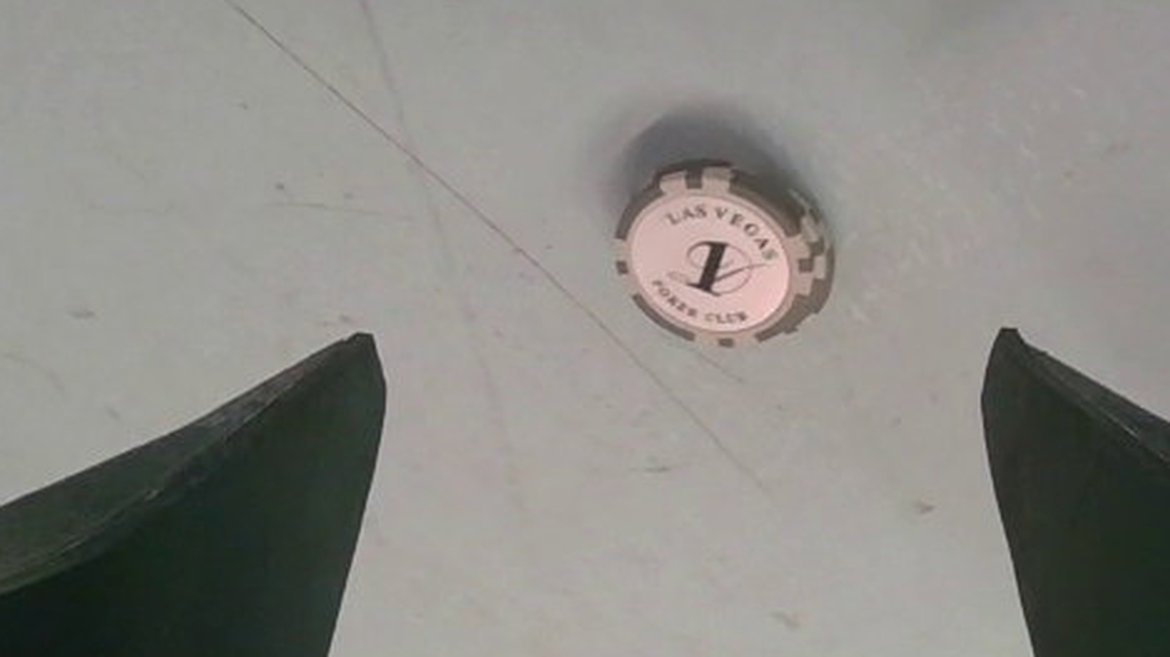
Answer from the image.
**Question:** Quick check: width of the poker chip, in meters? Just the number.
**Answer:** 0.043

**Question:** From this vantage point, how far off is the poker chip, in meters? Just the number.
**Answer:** 0.209

